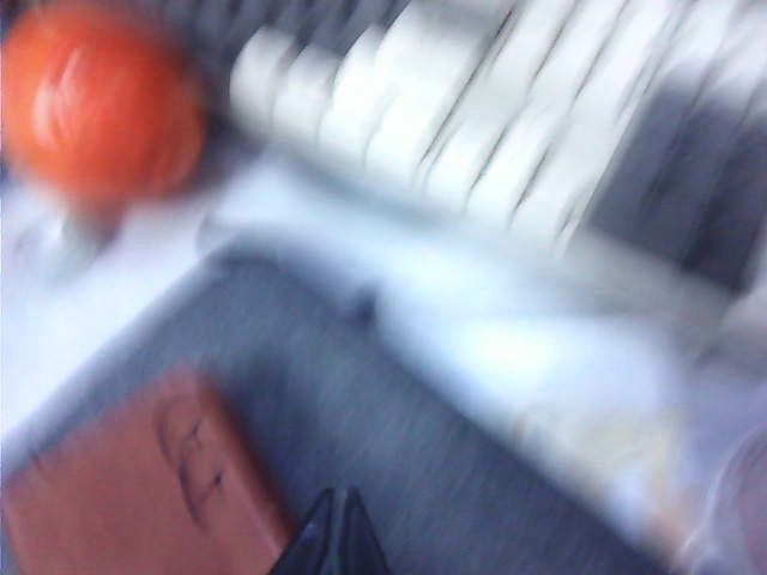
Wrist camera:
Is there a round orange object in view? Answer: Yes, at the top left.
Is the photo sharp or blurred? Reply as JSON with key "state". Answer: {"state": "blurred"}
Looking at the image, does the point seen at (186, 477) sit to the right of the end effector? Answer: No.
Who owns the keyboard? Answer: The photo can't show who owns the keyboard.
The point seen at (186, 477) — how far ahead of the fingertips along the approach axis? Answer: Approx. 0.036 m.
